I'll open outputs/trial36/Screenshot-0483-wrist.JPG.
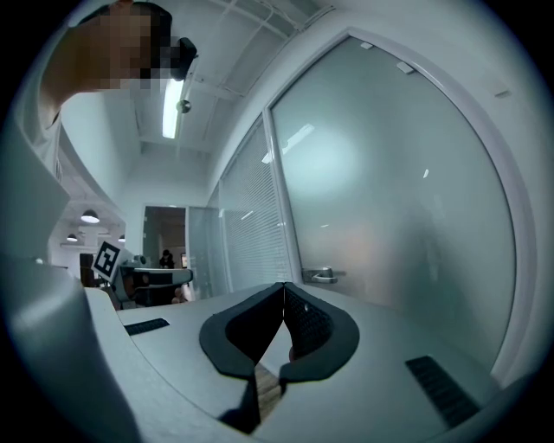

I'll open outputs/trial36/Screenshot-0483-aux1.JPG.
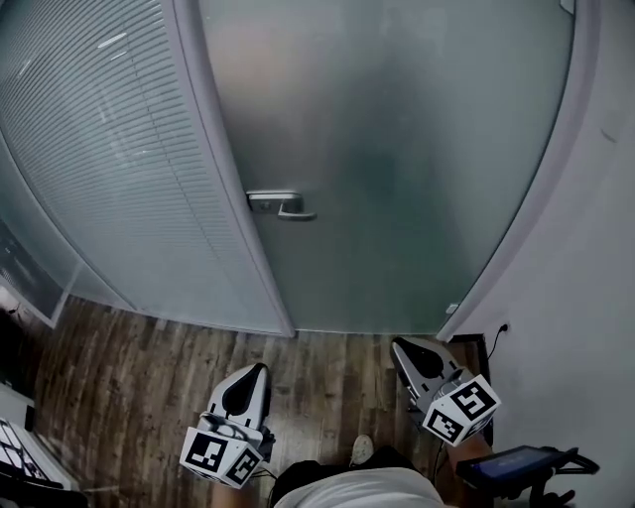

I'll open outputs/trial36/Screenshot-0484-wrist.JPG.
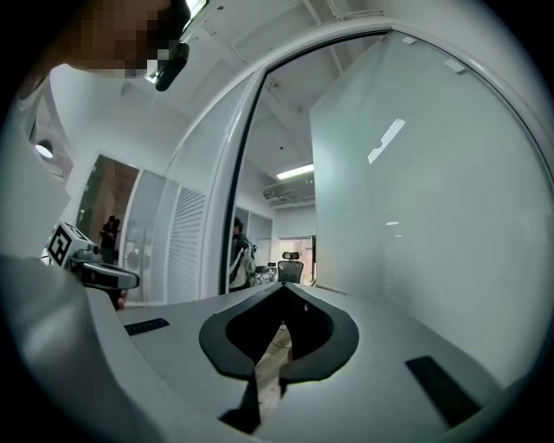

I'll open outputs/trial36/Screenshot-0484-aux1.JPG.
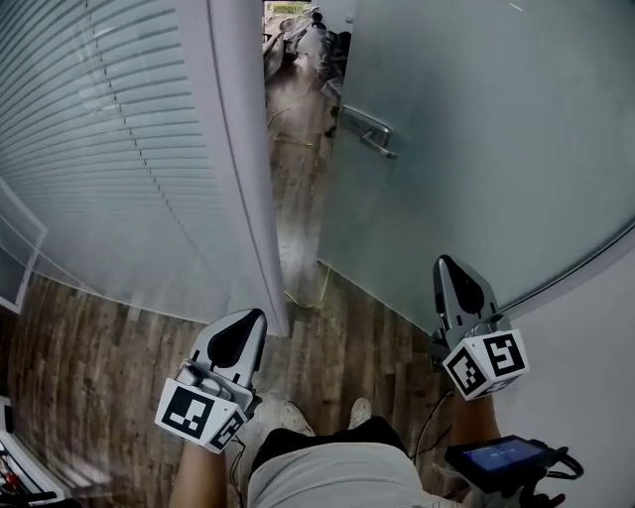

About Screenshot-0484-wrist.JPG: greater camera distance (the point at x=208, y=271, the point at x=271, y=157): point at x=271, y=157
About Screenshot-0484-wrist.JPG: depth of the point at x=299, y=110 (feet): 6
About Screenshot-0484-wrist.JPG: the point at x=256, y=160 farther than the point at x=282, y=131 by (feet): 3
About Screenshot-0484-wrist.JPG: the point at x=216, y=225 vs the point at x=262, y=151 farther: point at x=262, y=151
